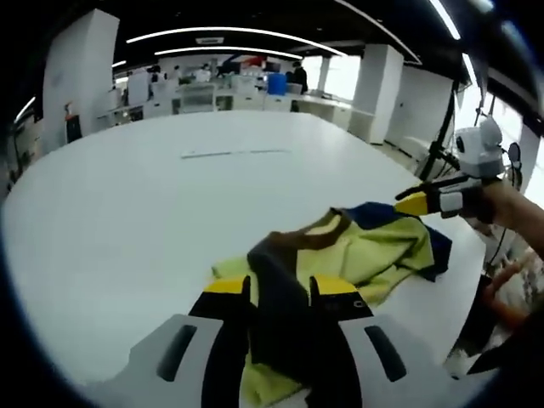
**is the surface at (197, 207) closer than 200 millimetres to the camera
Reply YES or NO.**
NO.

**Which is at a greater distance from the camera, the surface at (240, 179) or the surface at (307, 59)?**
The surface at (307, 59).

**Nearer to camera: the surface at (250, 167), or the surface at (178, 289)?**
The surface at (178, 289).

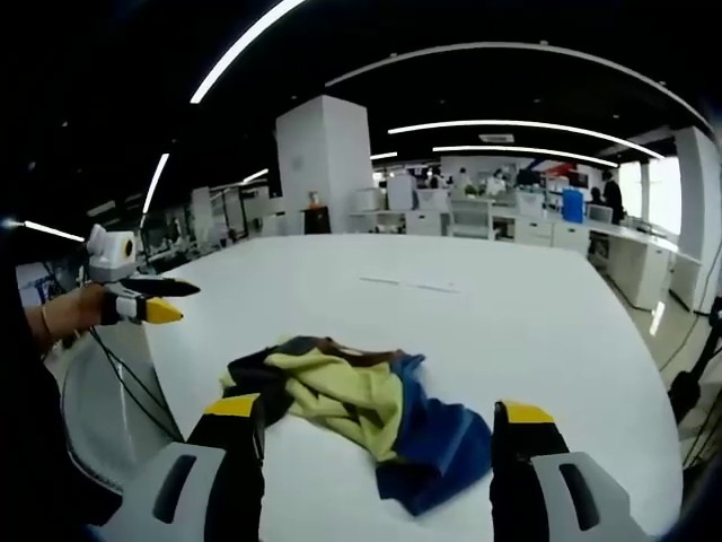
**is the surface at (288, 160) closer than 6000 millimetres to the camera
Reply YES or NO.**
YES.

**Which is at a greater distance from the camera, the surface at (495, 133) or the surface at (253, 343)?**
The surface at (495, 133).

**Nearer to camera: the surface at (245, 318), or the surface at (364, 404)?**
The surface at (364, 404).

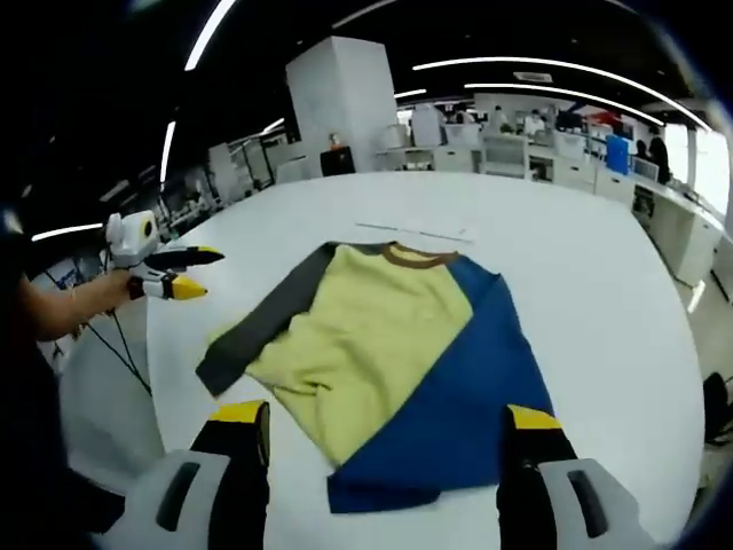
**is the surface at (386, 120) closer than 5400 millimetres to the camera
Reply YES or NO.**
YES.

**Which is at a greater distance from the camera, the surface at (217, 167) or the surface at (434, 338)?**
The surface at (217, 167).

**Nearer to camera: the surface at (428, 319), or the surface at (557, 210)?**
The surface at (428, 319).

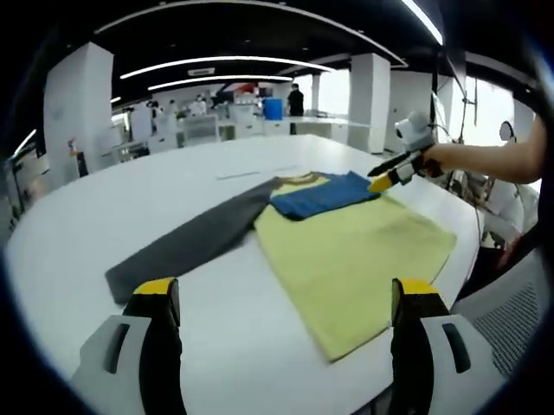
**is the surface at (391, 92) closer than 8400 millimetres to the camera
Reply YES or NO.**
YES.

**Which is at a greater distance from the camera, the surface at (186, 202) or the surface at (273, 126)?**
The surface at (273, 126).

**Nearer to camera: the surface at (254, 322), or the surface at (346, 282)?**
The surface at (254, 322).

